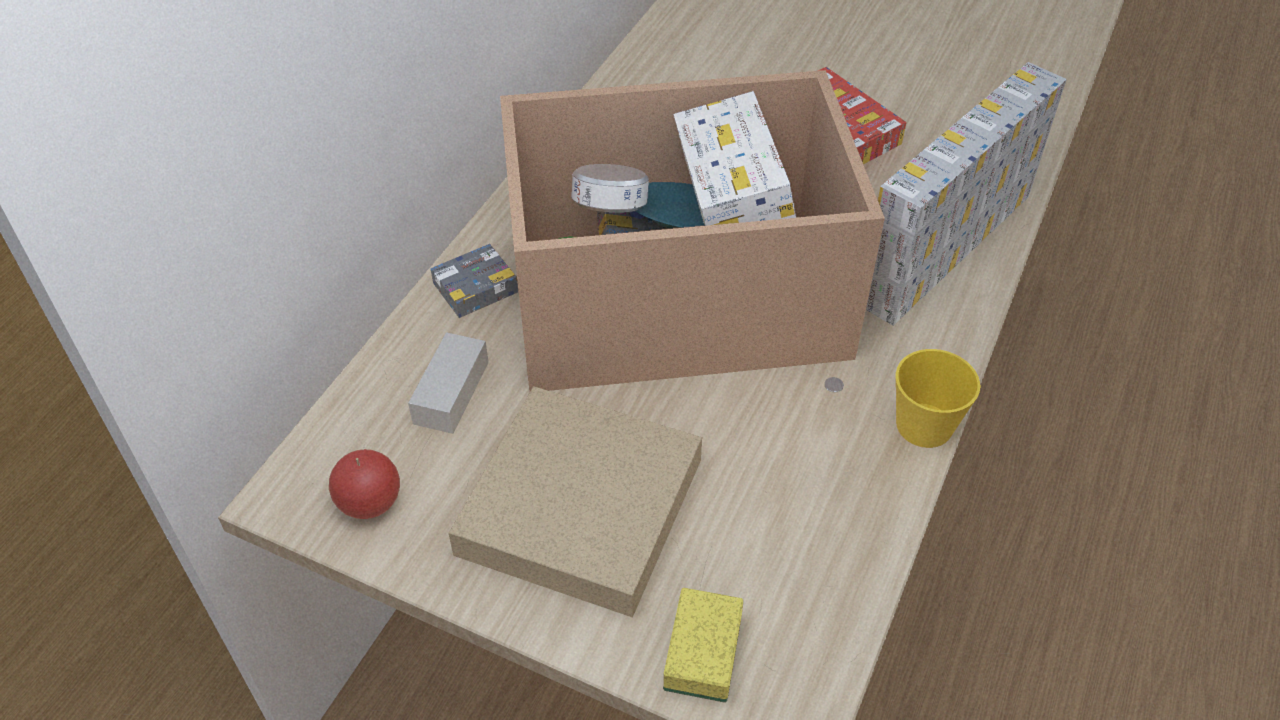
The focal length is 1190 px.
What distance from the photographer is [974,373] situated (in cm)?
126.6

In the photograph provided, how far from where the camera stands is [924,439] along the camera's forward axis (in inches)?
50.55

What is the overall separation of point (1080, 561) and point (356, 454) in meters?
1.30

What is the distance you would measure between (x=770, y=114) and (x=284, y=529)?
0.72m

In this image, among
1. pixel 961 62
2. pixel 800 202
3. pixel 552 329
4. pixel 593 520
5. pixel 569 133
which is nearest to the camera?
pixel 593 520

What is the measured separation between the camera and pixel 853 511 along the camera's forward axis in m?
1.24

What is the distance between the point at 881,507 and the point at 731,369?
0.784 feet

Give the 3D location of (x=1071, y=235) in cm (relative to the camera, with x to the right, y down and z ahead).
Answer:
(90.9, -26.2, 250.1)

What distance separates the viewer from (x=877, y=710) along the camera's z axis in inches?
70.94

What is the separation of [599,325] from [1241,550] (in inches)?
51.87

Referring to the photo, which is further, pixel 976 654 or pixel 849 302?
pixel 976 654

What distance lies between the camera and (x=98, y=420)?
2.17 m

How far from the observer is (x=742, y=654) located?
3.725 ft

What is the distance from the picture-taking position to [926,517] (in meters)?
1.24

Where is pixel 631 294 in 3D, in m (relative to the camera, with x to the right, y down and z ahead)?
(-0.009, -0.069, 1.252)

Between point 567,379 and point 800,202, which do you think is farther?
point 800,202

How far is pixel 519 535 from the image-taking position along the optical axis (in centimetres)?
117.2
